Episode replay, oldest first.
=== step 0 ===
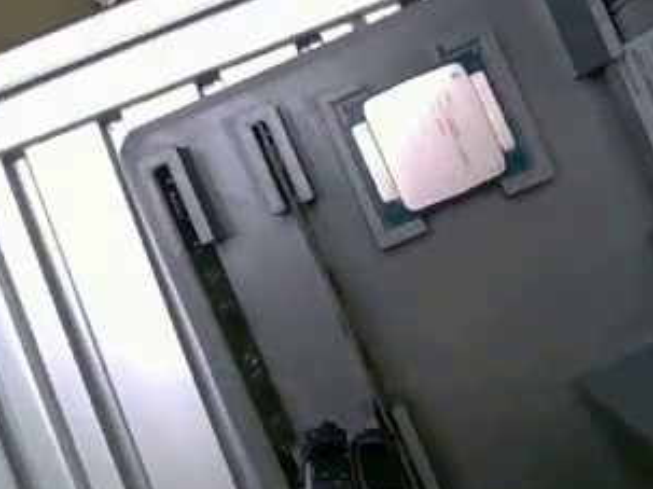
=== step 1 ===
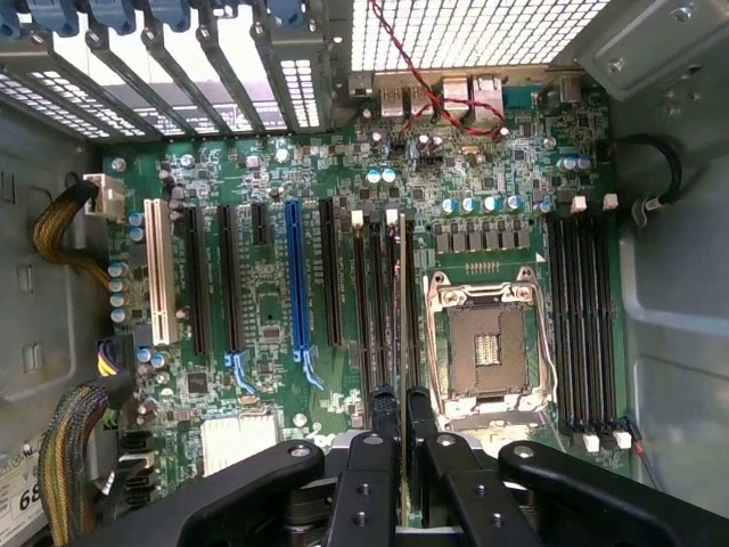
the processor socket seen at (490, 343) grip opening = 7.4 centimeters.
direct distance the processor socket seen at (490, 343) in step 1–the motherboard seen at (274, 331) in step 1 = 13.6 centimeters.
